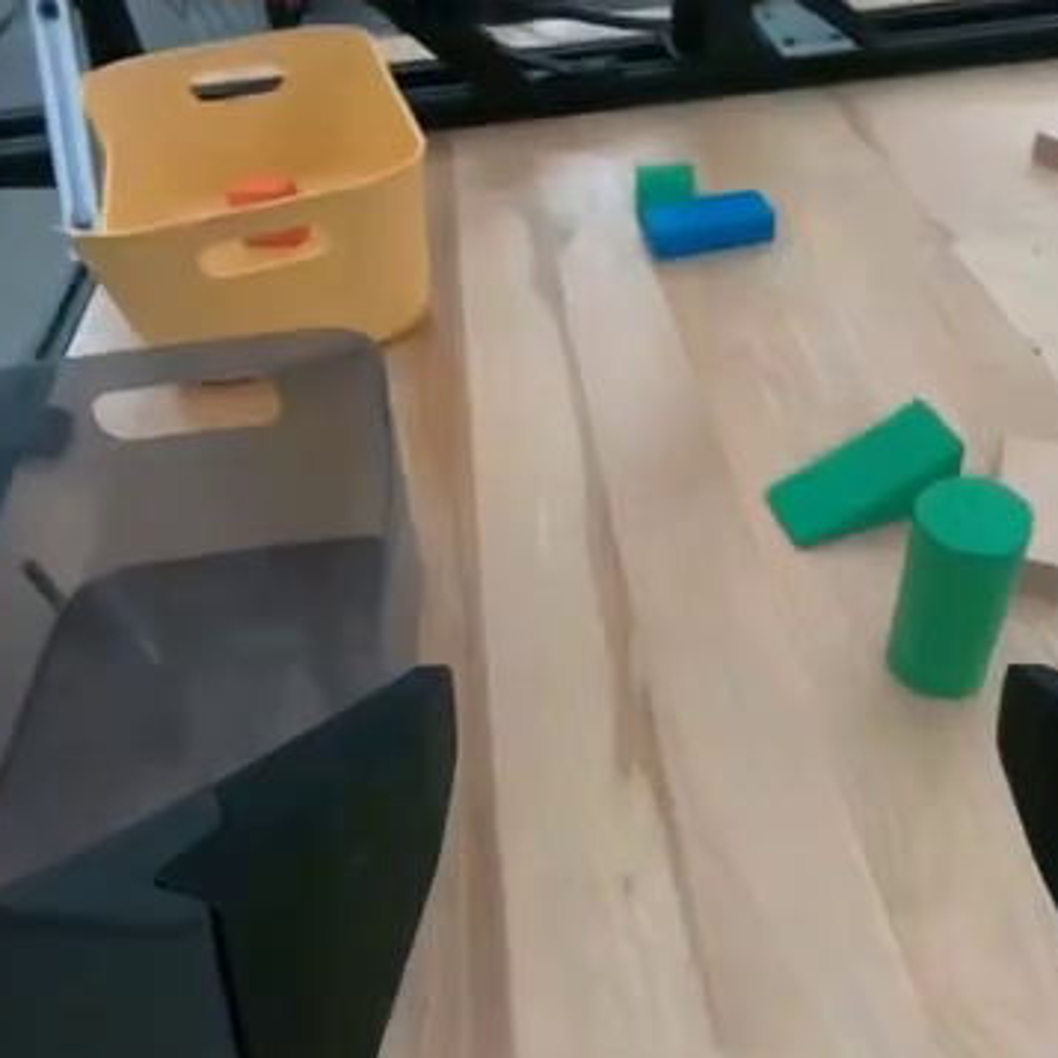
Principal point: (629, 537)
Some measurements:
Locate the green cylinder in 3D relative to the camera. Output x, y, z in cm, where the axes are x forward, y left, z up.
=> (24.0, -8.4, -0.2)
